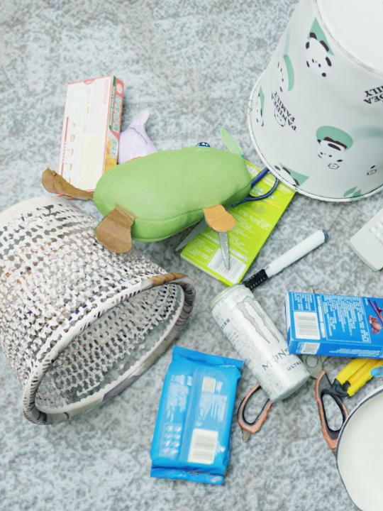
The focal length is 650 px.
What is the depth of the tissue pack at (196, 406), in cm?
79.4
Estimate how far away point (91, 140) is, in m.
0.830
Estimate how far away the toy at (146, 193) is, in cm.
74.9
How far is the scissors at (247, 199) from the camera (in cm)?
83.9
